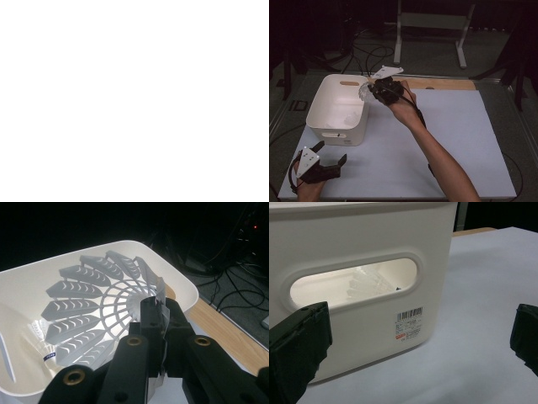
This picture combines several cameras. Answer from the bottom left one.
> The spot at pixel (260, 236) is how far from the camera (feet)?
around 5.4 feet
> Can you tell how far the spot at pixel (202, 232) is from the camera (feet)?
around 4.4 feet
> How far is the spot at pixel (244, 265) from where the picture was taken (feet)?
around 5.8 feet
